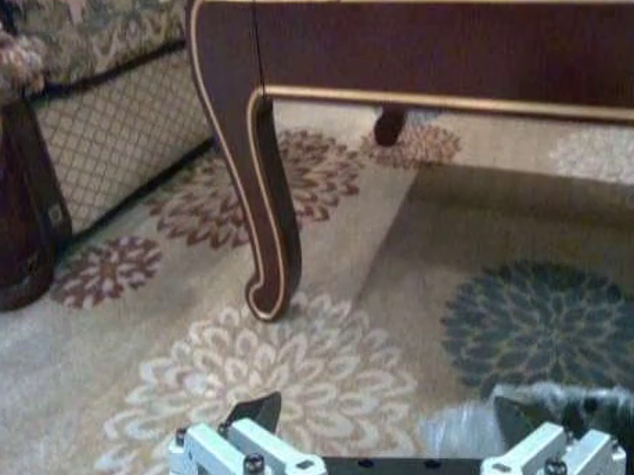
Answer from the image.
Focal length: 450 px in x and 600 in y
[INFO] spatial distance the spot at pixel (x=368, y=249) to the curved table leg at (x=256, y=171): 32cm
[INFO] estimated depth of the curved table leg at (x=256, y=171): 74cm
[INFO] depth at the spot at pixel (x=96, y=306): 93cm
[INFO] nearest pick (the spot at pixel (x=543, y=180), the spot at pixel (x=290, y=179)): The spot at pixel (x=543, y=180)
[INFO] the spot at pixel (x=218, y=381) depth from viewpoint: 75cm
[INFO] the spot at pixel (x=543, y=180) to the spot at pixel (x=290, y=179) straight line: 66cm
